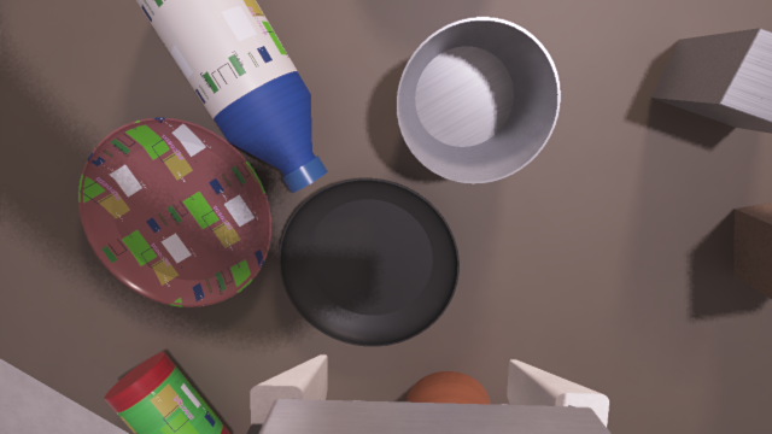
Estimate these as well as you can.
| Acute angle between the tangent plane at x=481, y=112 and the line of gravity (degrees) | 90 |
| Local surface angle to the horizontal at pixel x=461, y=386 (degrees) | 89 |
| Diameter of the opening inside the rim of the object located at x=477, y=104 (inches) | 3 |
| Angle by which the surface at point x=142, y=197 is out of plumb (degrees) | 90 |
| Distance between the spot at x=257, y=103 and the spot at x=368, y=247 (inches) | 6 |
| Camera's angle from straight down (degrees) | 17 |
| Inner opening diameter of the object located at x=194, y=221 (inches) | 6 |
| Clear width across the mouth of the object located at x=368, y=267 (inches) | 5 |
